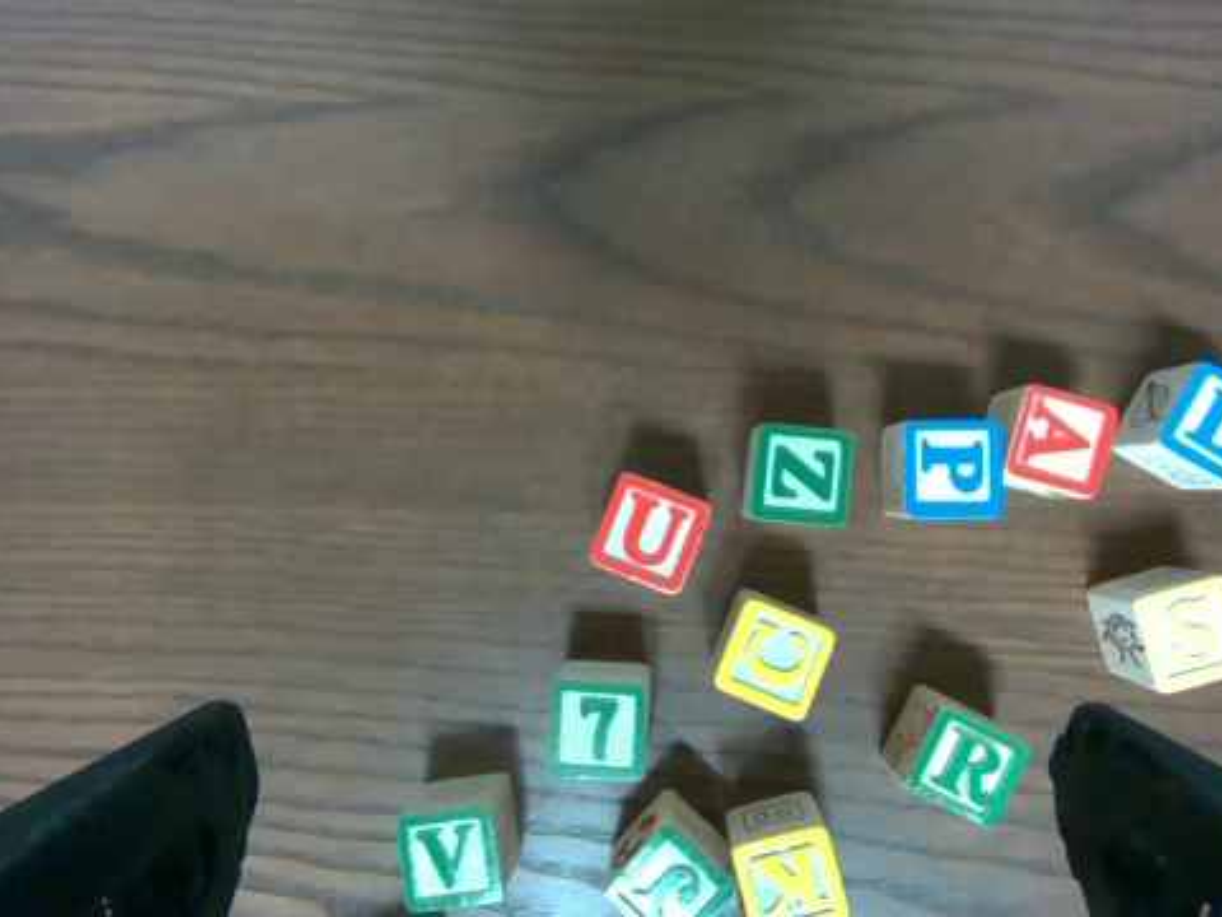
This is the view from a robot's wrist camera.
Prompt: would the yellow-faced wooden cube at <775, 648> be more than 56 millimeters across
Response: No.

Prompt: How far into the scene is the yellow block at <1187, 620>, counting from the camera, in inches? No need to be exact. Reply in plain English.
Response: The yellow block at <1187, 620> lies at roughly 10 inches from the camera.

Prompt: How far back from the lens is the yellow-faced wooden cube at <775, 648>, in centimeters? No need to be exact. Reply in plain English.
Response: The yellow-faced wooden cube at <775, 648> sits 25 centimeters from the camera.

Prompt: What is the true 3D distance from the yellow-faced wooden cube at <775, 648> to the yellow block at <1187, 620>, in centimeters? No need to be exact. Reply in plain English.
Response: The distance separating the yellow-faced wooden cube at <775, 648> and the yellow block at <1187, 620> is roughly 13 centimeters.

